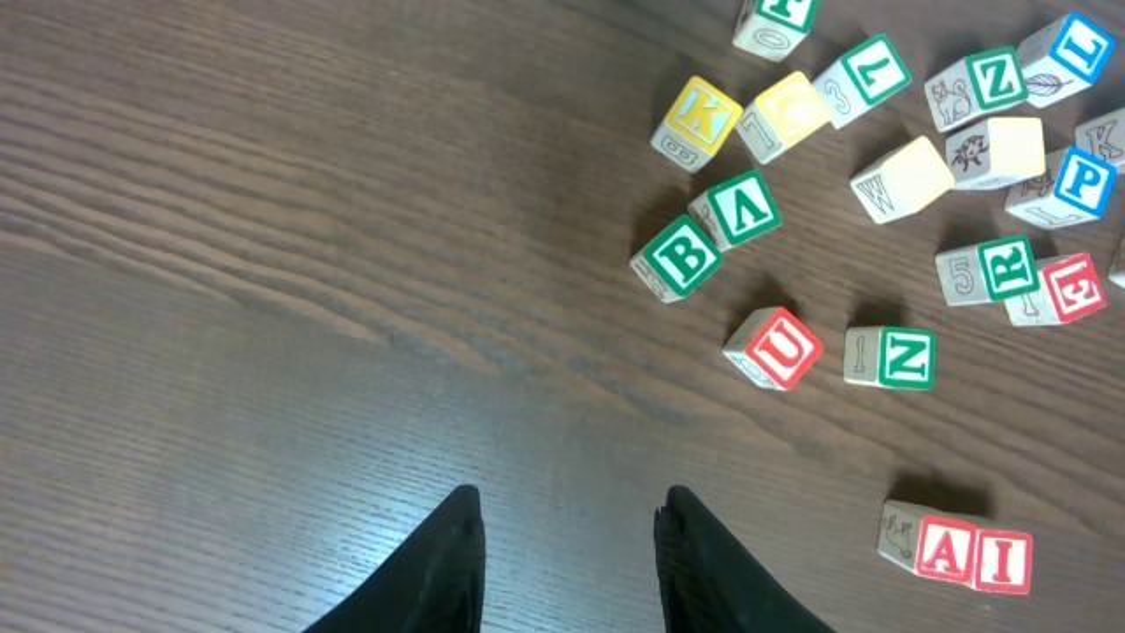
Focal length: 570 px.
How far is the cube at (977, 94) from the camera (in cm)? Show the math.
Real size ≈ 3.1 cm
Endpoints: (965, 59), (985, 115)
Apparent size = √((985 - 965)² + (115 - 59)²) = 59 px
Depth = focal length · real size / apparent size = 570 · 3.1 / 59 = 29.9 cm
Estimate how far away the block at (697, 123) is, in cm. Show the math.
Real size ≈ 4.1 cm
Endpoints: (672, 161), (720, 90)
Apparent size = √((720 - 672)² + (161 - 90)²) = 86 px
Depth = focal length · real size / apparent size = 570 · 4.1 / 86 = 27.2 cm
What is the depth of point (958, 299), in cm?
30.6
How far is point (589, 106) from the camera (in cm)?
30.3
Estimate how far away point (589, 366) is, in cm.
29.5
